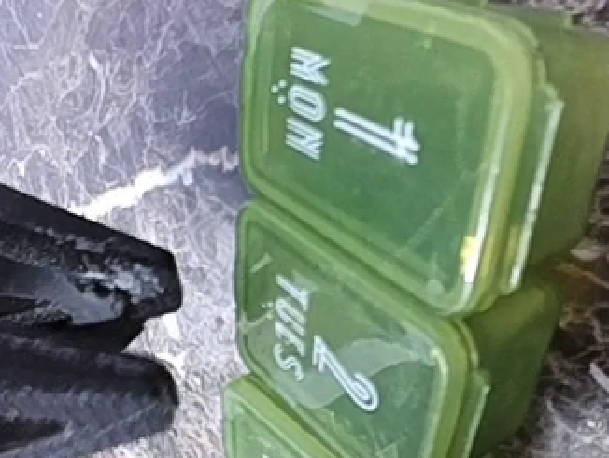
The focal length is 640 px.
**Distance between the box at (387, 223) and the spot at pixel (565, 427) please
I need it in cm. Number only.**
4.3

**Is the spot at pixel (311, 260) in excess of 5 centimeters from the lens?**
yes

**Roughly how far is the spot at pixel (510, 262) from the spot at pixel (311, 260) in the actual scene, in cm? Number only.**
2.5

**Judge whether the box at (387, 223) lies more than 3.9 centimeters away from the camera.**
yes

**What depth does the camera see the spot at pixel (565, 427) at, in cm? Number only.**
8.1

